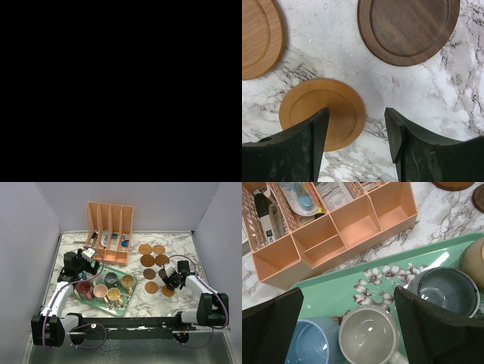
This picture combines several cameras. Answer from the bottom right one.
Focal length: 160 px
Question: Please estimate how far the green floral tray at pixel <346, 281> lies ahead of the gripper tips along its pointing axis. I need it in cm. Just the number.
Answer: 11.7

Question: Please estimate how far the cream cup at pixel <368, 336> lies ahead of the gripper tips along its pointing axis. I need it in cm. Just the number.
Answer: 1.3

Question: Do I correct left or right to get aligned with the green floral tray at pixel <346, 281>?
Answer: left

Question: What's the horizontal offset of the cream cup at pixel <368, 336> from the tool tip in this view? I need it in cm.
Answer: 3.0 to the right

